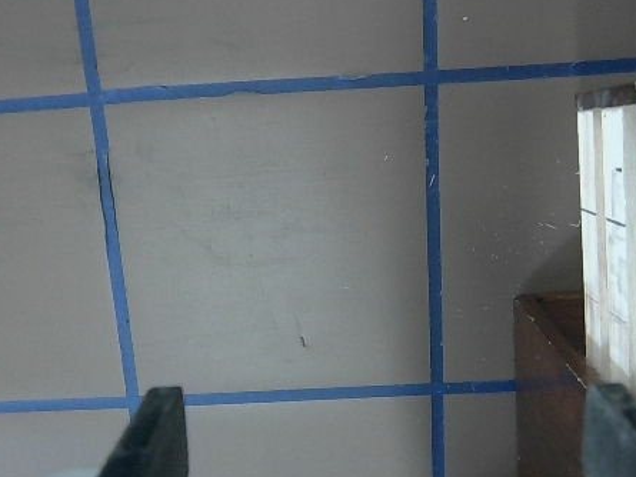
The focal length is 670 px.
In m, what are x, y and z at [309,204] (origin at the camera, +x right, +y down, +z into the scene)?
(-0.006, -0.025, 0.490)

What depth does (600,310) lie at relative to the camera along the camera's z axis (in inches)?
13.97

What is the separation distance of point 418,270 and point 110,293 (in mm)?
233

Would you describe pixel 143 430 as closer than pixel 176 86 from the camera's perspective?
Yes

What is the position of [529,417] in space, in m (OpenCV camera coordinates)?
(0.152, 0.129, 0.479)

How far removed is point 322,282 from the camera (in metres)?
0.502

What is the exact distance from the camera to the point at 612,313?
33.8 centimetres

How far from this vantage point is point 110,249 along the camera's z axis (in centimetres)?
50.4

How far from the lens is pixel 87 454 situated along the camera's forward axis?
544 mm

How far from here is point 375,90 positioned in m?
0.469

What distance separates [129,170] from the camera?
1.607 feet

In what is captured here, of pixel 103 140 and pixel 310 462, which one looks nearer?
pixel 103 140

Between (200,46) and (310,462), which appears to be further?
(310,462)

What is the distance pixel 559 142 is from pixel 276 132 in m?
0.202

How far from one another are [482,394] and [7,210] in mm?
385

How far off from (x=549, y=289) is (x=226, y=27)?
11.87 inches

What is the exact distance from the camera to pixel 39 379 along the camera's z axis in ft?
1.742

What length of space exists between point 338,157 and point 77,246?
20.5cm

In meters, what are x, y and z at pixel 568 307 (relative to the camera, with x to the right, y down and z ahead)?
(0.175, 0.049, 0.464)

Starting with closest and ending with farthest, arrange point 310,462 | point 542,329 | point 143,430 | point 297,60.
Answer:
point 143,430 → point 542,329 → point 297,60 → point 310,462

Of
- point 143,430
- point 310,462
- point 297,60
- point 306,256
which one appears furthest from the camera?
point 310,462

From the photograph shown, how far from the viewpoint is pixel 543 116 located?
0.467 m

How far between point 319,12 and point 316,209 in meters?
0.138
